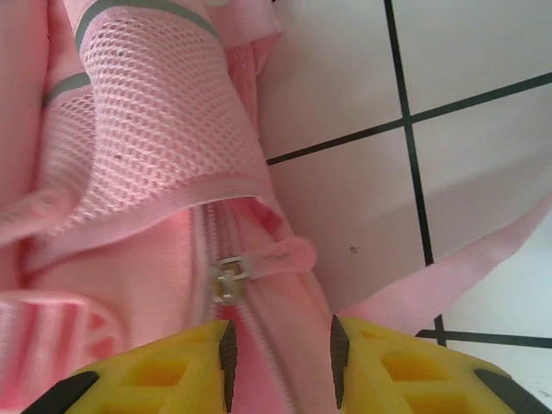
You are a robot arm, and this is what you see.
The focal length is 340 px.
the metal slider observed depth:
129 millimetres.
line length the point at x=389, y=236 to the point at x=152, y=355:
129 millimetres.
